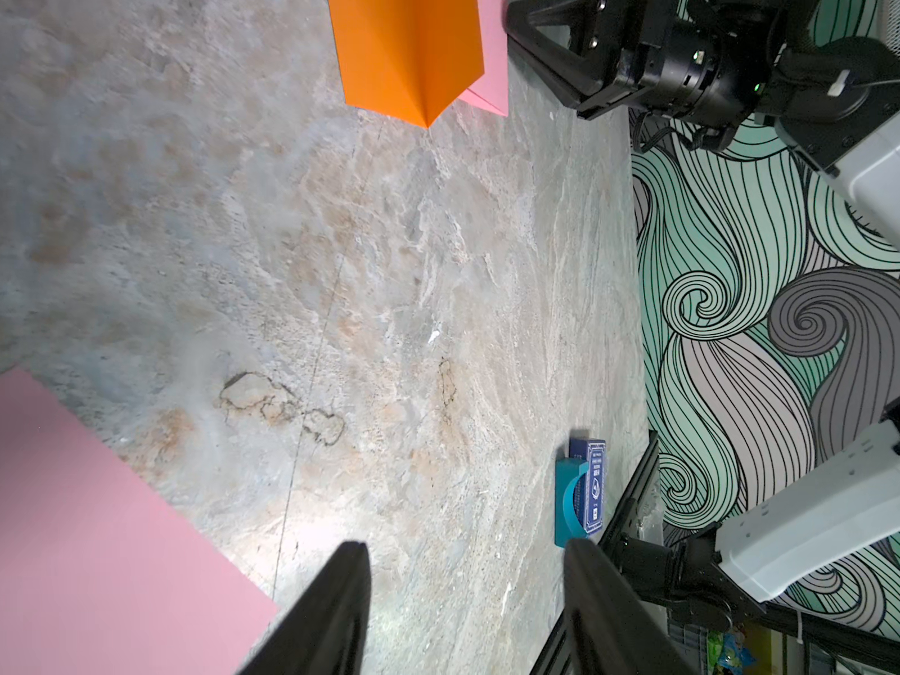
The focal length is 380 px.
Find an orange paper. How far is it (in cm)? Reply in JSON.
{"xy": [411, 59], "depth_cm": 22.0}
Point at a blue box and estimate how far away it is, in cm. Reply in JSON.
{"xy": [587, 448], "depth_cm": 38.9}
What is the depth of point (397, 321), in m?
0.212
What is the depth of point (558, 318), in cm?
38.6
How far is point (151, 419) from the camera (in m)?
0.126
